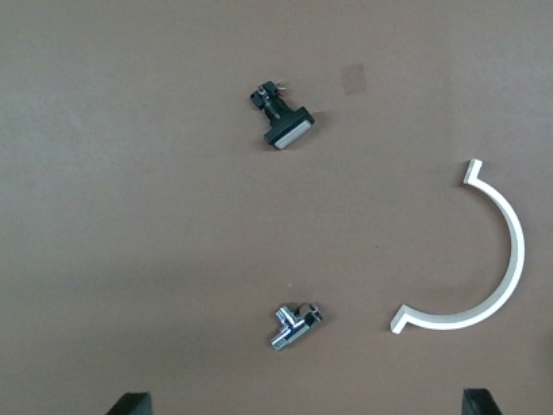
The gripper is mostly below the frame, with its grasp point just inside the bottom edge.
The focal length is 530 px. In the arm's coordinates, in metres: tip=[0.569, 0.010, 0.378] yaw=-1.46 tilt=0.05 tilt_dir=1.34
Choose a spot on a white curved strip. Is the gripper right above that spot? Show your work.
White curved strip: pixel (407, 316)
Spot straight below the gripper: (350, 237)
Error right in the image ≈ 0.057 m
Error up in the image ≈ -0.081 m
Image right, in the arm's axes = (cos(yaw), sin(yaw)) = (cos(-1.46), sin(-1.46)) = (0.111, -0.994)
Image up, in the arm's axes = (-sin(yaw), cos(yaw)) = (0.994, 0.111)
Move = error right × image right + error up × image up = 0.057 × (0.111, -0.994) + (-0.081) × (0.994, 0.111) = (-0.074, -0.066) m
Target = tip + move = (0.569, 0.010) + (-0.074, -0.066) = (0.495, -0.056) m
Distance to move = √((-0.074)² + (-0.066)²) = 0.099 m
Lined up (within 0.02 m)? 0.099 ≥ 0.02, so no
